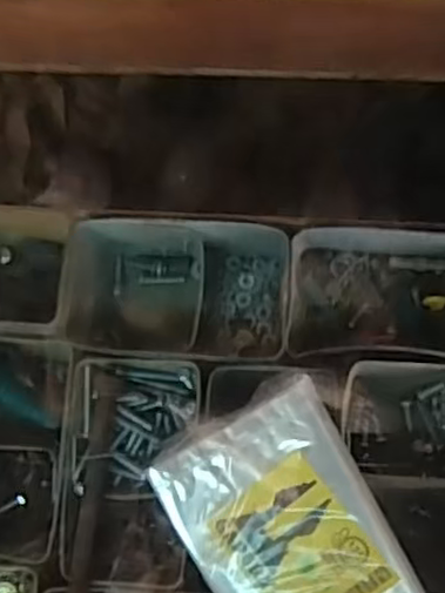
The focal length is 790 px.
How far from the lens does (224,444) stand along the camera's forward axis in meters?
0.305

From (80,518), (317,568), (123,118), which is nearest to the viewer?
(317,568)

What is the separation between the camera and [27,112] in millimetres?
1321

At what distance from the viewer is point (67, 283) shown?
0.359m

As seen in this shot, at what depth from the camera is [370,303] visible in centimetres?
36.8

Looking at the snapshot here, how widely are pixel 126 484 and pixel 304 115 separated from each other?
101.5 cm

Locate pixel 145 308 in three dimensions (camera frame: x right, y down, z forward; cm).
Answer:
(-3.6, 0.7, 38.2)

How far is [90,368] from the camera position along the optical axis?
35.4 centimetres

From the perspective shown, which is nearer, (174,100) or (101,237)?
(101,237)

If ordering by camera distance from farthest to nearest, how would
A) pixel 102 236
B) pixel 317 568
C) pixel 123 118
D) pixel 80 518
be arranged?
pixel 123 118
pixel 102 236
pixel 80 518
pixel 317 568

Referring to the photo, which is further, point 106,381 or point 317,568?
point 106,381

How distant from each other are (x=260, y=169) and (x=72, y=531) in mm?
1019

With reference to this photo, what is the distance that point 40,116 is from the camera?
1340 mm

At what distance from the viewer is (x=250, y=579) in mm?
298

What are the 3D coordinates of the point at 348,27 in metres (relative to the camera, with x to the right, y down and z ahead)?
(0.036, -0.075, 0.228)

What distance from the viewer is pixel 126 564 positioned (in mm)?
336

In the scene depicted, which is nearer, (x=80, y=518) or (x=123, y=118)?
(x=80, y=518)

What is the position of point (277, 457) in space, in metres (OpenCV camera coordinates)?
(0.021, 0.063, 0.300)

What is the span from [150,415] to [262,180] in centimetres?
99.1

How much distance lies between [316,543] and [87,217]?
0.179m

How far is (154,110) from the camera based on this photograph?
137.5cm

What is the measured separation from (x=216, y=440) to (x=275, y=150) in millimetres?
1031

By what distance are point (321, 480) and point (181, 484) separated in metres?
0.055
